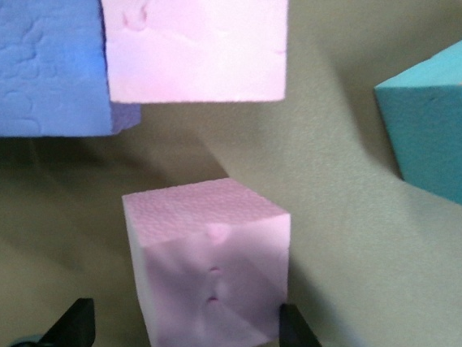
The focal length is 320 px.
In the gripper frame, the pink block at 209,241's up/down displacement from the approach line is 4.9 centimeters up.
To be in line with the pink block at 209,241, the fingertips should slide 1.1 centimeters right.
